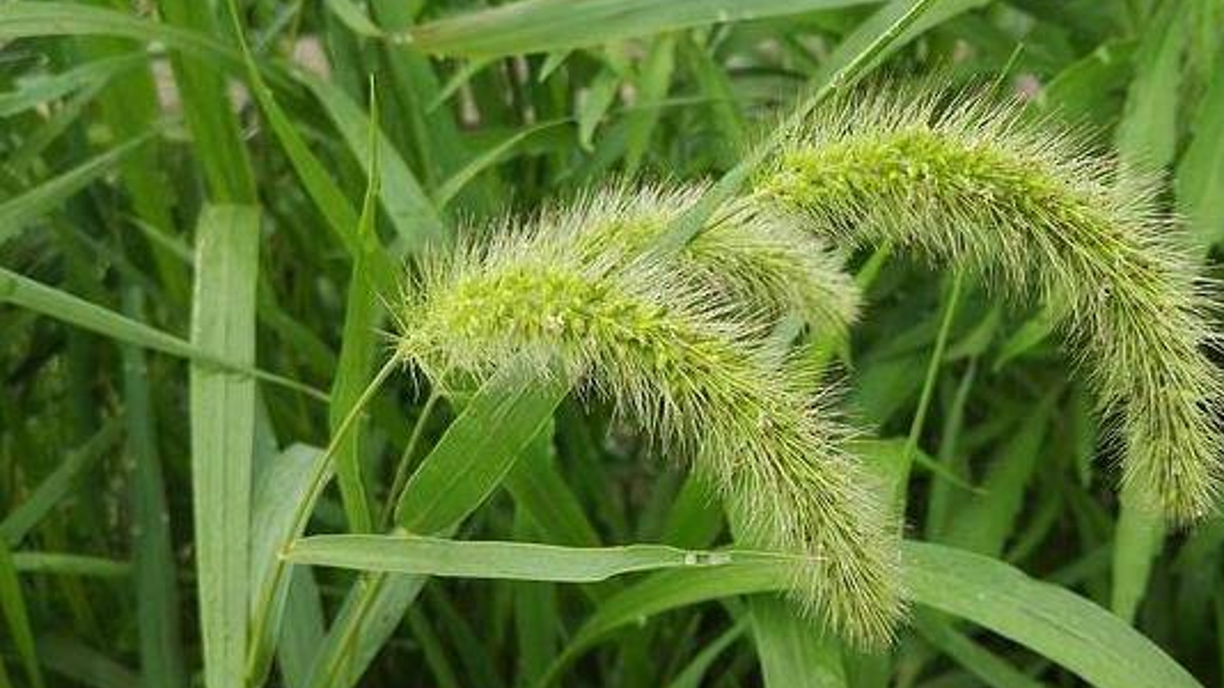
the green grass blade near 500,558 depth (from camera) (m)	0.431
